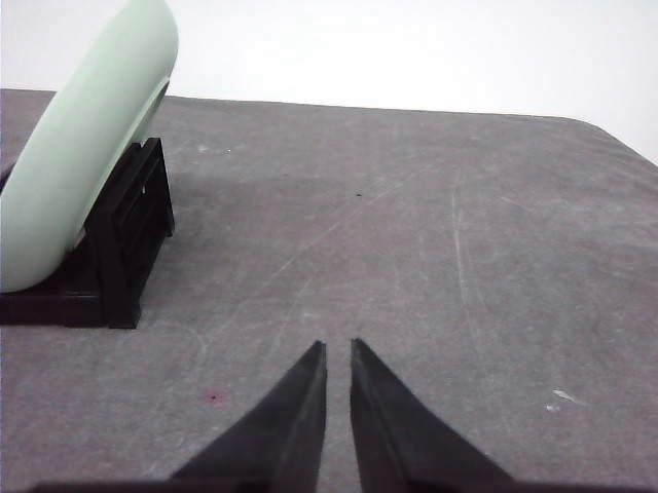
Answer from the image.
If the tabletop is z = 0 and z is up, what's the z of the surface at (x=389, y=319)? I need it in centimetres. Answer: 0 centimeters
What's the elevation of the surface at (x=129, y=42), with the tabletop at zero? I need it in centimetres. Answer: 16 centimeters
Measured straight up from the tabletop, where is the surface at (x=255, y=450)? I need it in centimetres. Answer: 15 centimeters
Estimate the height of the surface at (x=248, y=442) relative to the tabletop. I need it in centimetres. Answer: 15 centimeters
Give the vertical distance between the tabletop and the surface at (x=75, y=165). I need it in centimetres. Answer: 12 centimeters
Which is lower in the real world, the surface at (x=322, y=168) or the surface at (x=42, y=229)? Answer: the surface at (x=322, y=168)
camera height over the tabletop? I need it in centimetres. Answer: 21 centimeters
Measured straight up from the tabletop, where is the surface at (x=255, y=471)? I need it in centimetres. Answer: 15 centimeters
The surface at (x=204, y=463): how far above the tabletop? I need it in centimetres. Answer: 15 centimeters
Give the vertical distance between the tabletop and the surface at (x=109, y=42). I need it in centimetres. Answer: 16 centimeters
